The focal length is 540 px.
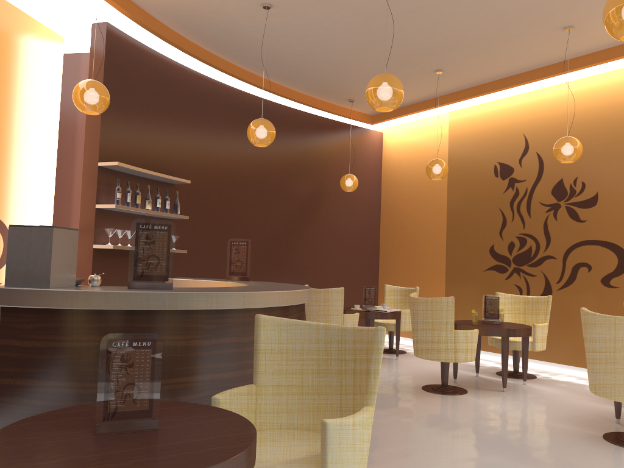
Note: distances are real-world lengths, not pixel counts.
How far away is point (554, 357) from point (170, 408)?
250 inches

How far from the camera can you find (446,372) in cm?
575

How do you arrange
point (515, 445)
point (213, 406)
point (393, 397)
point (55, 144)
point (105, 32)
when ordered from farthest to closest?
point (55, 144), point (105, 32), point (393, 397), point (515, 445), point (213, 406)

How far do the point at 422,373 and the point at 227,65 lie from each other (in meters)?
4.77

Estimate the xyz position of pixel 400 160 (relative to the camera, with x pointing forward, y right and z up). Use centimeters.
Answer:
(968, 158, 131)

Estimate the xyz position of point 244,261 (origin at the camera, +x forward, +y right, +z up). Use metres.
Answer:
(5.29, -0.66, -0.27)

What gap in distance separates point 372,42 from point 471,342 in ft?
12.1

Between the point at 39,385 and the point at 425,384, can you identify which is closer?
the point at 39,385

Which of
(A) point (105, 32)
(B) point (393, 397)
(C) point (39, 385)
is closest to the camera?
(C) point (39, 385)

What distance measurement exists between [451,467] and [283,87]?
20.3 ft

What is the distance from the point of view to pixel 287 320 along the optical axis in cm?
277

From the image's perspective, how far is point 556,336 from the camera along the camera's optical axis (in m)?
7.19

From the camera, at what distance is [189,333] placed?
3093 mm

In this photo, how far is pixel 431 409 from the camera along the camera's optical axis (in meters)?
4.96

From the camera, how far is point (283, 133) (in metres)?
8.54

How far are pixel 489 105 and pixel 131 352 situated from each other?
758 centimetres

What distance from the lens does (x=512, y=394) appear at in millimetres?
5681

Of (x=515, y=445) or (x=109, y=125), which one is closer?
(x=515, y=445)

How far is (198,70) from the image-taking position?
737 cm

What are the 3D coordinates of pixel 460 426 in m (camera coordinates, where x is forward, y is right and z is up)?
(4.43, 1.22, -1.58)

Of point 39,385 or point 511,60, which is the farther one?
point 511,60

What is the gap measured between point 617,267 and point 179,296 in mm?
5768

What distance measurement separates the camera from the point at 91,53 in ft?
19.1
